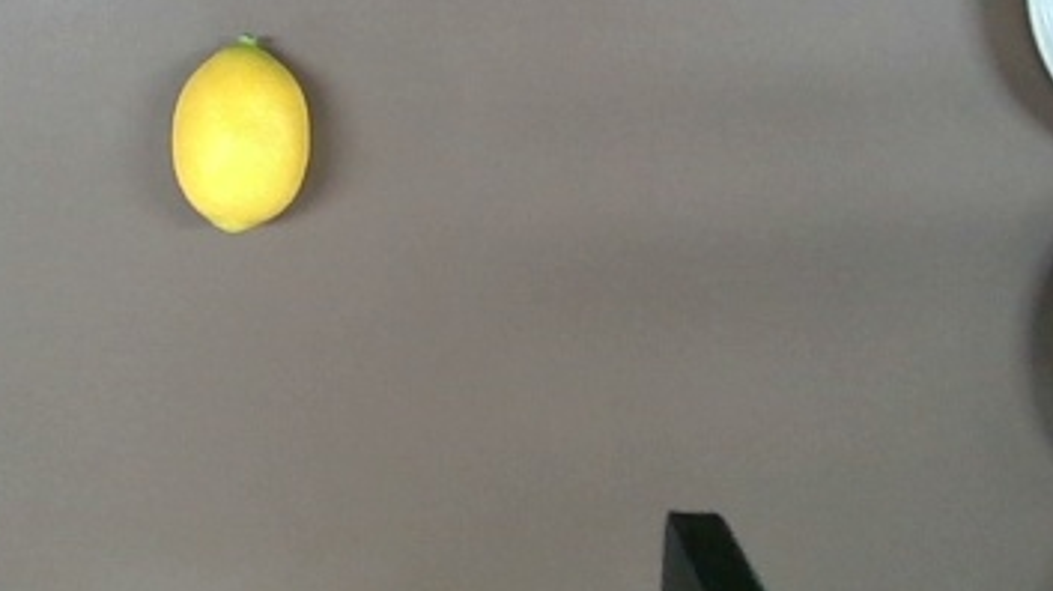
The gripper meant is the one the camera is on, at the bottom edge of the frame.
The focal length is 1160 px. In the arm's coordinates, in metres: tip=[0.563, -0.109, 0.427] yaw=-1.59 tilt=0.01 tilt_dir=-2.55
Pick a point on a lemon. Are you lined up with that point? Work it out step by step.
Lemon: at (240, 135)
Where the gripper would land: (374, 183)
Error right in the image ≈ -0.058 m
Error up in the image ≈ 0.029 m
Image right, in the arm's axes = (cos(yaw), sin(yaw)) = (cos(-1.59), sin(-1.59)) = (-0.019, -1.000)
Image up, in the arm's axes = (-sin(yaw), cos(yaw)) = (1.000, -0.019)
Move = error right × image right + error up × image up = -0.058 × (-0.019, -1.000) + 0.029 × (1.000, -0.019) = (0.030, 0.057) m
New position = tip + move = (0.563, -0.109) + (0.030, 0.057) = (0.593, -0.052) m
Length of the move = √(0.030² + 0.057²) = 0.064 m
Lined up (within 0.02 m)? 0.064 ≥ 0.02, so no
